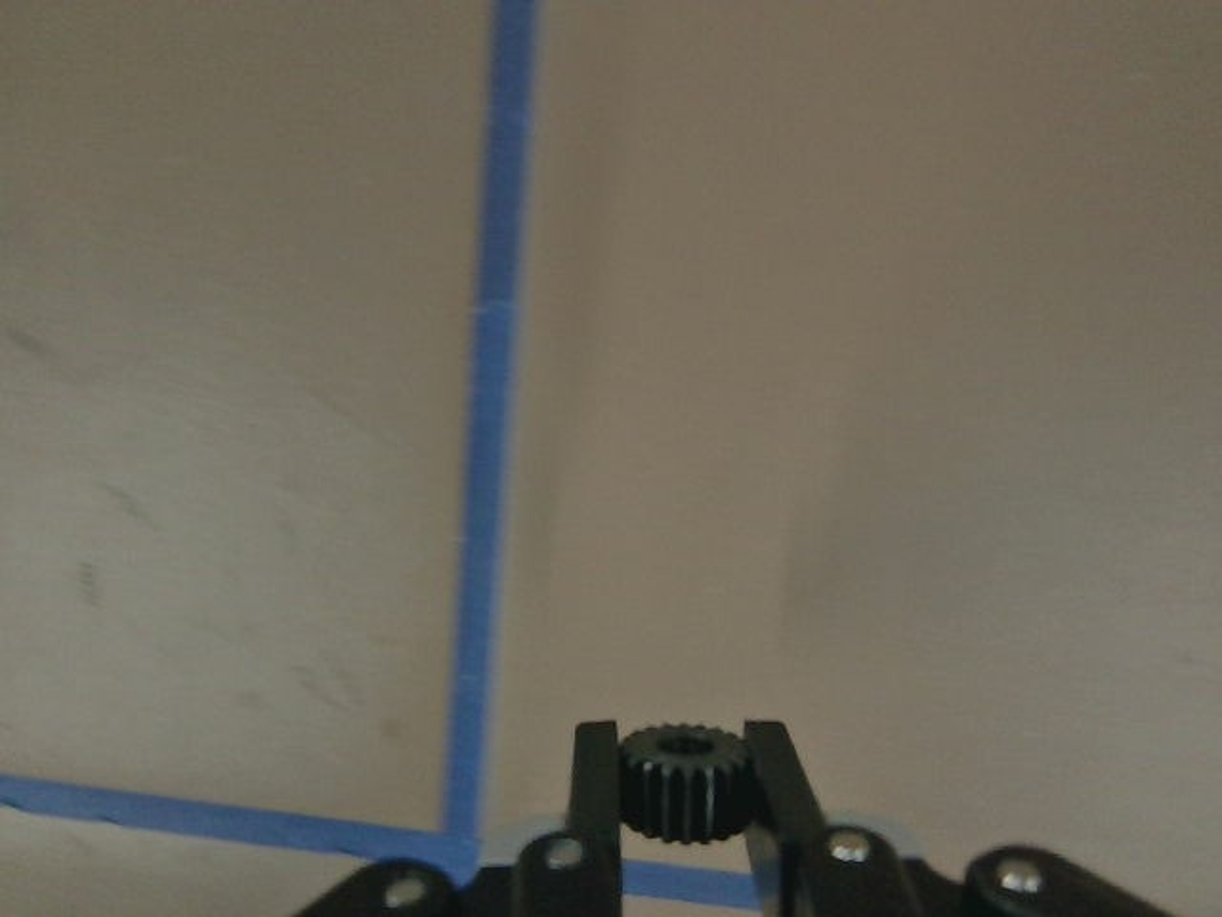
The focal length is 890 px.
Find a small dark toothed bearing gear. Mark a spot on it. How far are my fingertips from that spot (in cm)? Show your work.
Where the fingertips would meet: pixel (680, 778), depth ~ 16.0 cm
Small dark toothed bearing gear: pixel (684, 774), depth ~ 13.3 cm
Forward = object depth - fingertip depth = 13.3 - 16.0 = -2.7 cm
Right of the fingertips ~ -0.1 cm
Down from the fingertips ~ -1.0 cm
Straight-line distance = sqrt(forward**2 + right**2 + down**2) = sqrt((-2.7)**2 + (-0.1)**2 + (-1.0)**2) = 2.9 cm
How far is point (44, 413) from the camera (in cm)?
21.0
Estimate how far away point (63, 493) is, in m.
0.21
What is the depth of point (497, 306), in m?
0.20
